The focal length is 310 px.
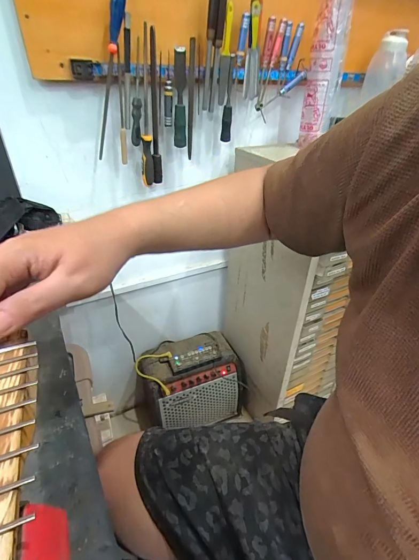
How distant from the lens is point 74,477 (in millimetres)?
250

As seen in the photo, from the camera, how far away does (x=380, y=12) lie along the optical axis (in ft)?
2.55

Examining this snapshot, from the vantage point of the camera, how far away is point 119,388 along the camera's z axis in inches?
39.28

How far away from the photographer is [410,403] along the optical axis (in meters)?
0.25

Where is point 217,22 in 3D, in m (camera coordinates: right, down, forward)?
(0.015, -0.508, 0.617)

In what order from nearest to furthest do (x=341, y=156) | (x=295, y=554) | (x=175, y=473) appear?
(x=341, y=156)
(x=295, y=554)
(x=175, y=473)

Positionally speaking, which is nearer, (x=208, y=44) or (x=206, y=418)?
(x=208, y=44)

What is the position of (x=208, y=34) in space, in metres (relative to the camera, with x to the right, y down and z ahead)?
(-0.002, -0.492, 0.626)

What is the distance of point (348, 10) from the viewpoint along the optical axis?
0.65 metres

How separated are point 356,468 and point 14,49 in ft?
2.68

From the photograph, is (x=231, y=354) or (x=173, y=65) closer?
(x=173, y=65)

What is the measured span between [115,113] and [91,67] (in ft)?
0.29

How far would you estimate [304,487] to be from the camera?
13.62 inches

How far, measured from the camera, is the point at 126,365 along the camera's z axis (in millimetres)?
1010

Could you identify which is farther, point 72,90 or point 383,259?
point 72,90

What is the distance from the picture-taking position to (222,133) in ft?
2.56

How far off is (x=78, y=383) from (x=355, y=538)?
2.220ft

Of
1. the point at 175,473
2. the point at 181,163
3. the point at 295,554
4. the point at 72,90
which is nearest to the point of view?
the point at 295,554

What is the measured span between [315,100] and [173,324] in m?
0.77

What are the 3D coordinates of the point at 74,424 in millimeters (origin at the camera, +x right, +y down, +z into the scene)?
(-124, 133, 287)

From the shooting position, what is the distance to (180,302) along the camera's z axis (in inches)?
41.02

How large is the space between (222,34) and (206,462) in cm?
78.3

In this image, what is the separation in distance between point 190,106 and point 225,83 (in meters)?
0.10
